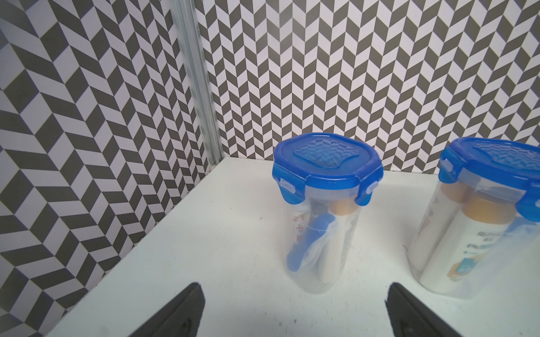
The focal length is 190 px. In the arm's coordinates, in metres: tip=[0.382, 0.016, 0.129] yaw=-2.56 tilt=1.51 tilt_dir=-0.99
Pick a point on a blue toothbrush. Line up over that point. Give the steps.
Blue toothbrush: at (306, 245)
Spot straight below the gripper: below the picture
Gap right in the picture ≈ 0.018 m
Gap up in the picture ≈ 0.064 m
Picture right, in the arm's axes = (cos(yaw), sin(yaw)) = (cos(-2.56), sin(-2.56)) = (-0.836, -0.549)
Picture up, in the arm's axes = (-sin(yaw), cos(yaw)) = (0.549, -0.836)
Move = gap right · picture right + gap up · picture up = 0.018 · (-0.836, -0.549) + 0.064 · (0.549, -0.836) = (0.020, -0.063) m
Goal = tip + move = (0.382, 0.016) + (0.020, -0.063) = (0.402, -0.047) m
Distance to move = √(0.020² + (-0.063)²) = 0.066 m
Lined up to begin with (within 0.02 m)? 0.066 ≥ 0.02, so no
